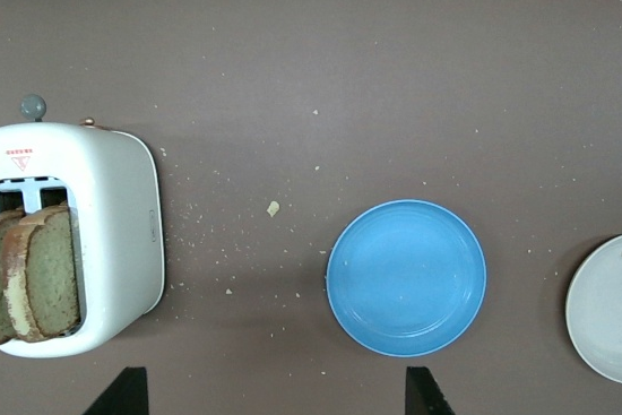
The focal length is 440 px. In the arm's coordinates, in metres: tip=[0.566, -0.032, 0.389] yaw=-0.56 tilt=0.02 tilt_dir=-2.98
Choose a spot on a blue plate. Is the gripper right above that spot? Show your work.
Blue plate: pixel (406, 268)
Going straight down, the gripper lands at: (303, 227)
Error right in the picture ~ 0.130 m
Error up in the picture ~ -0.055 m
Picture right, in the arm's axes = (cos(yaw), sin(yaw)) = (cos(-0.56), sin(-0.56)) = (0.847, -0.531)
Picture up, in the arm's axes = (-sin(yaw), cos(yaw)) = (0.531, 0.847)
Move = error right * picture right + error up * picture up = 0.130 * (0.847, -0.531) + (-0.055) * (0.531, 0.847) = (0.081, -0.116) m
Target = tip + move = (0.566, -0.032) + (0.081, -0.116) = (0.647, -0.148) m
Distance to move = sqrt(0.081**2 + (-0.116)**2) = 0.141 m
Lined up (within 0.02 m)? 0.141 >= 0.02, so no
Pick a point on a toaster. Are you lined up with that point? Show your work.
Toaster: pixel (36, 165)
Going straight down, the gripper lands at: (303, 227)
Error right in the picture ~ -0.235 m
Error up in the picture ~ 0.084 m
Picture right, in the arm's axes = (cos(yaw), sin(yaw)) = (cos(-0.56), sin(-0.56)) = (0.847, -0.531)
Picture up, in the arm's axes = (-sin(yaw), cos(yaw)) = (0.531, 0.847)
Move = error right * picture right + error up * picture up = -0.235 * (0.847, -0.531) + 0.084 * (0.531, 0.847) = (-0.154, 0.196) m
Target = tip + move = (0.566, -0.032) + (-0.154, 0.196) = (0.412, 0.164) m
Distance to move = sqrt((-0.154)**2 + 0.196**2) = 0.249 m
Lined up (within 0.02 m)? 0.249 >= 0.02, so no
